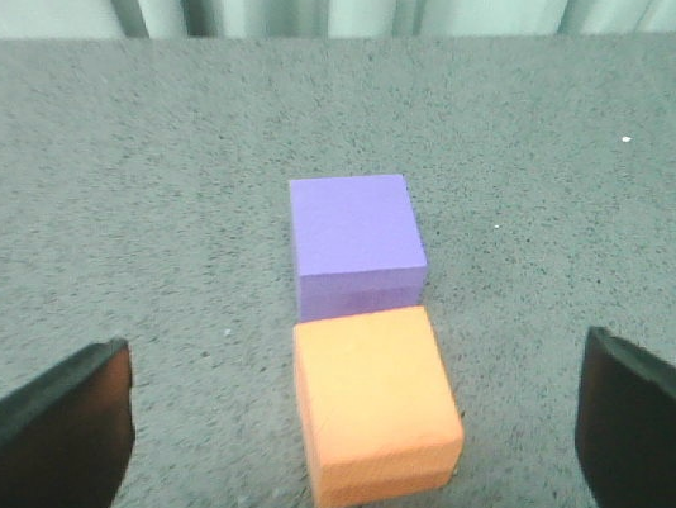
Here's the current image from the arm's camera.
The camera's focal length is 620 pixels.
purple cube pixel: column 355, row 242
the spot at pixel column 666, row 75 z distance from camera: 49 centimetres
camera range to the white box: not in this picture
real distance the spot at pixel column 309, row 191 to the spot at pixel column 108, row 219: 14 centimetres
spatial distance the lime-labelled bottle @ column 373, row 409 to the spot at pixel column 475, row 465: not in frame
